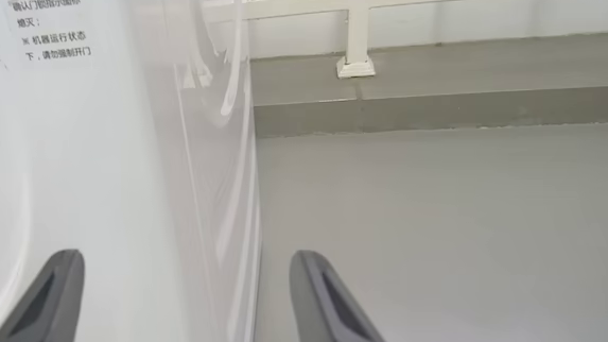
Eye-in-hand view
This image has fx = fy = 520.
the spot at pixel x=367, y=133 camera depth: 1.198 m
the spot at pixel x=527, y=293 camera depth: 0.784 m
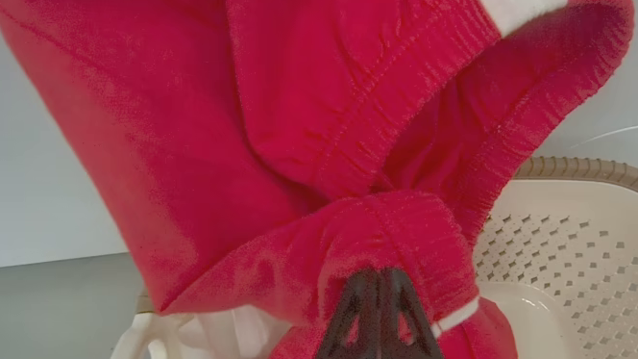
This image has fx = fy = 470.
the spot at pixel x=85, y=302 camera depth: 0.380 m
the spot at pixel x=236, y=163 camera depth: 0.162 m
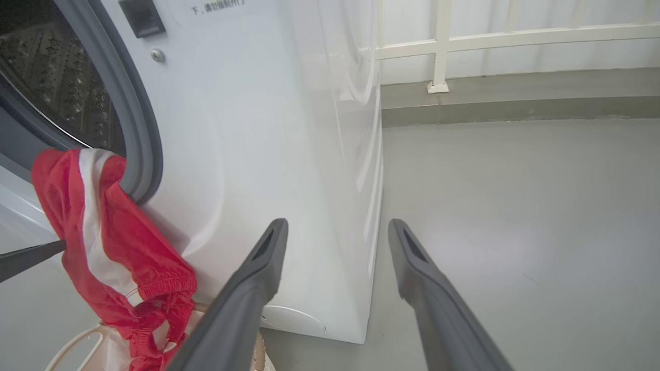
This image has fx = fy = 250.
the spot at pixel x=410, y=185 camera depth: 0.746 m
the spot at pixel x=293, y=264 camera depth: 0.276 m
